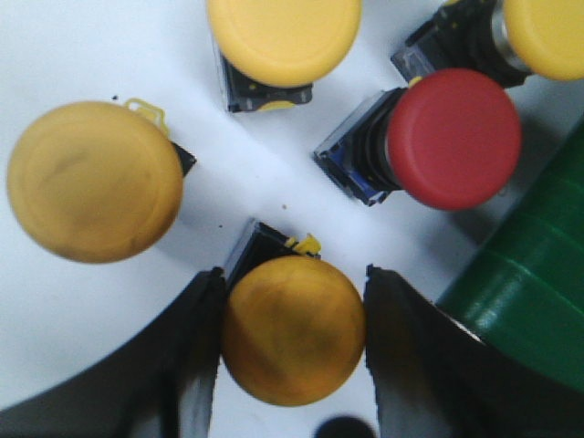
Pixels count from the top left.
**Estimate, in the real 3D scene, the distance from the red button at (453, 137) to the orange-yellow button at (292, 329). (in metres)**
roughly 0.066 metres

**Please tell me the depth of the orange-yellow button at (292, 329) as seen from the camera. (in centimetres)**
roughly 11.4 centimetres

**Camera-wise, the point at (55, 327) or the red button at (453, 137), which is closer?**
the red button at (453, 137)

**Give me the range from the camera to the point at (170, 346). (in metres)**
roughly 0.081 metres

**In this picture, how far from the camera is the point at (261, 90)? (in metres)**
roughly 0.145 metres

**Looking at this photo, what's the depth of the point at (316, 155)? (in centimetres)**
roughly 19.0 centimetres

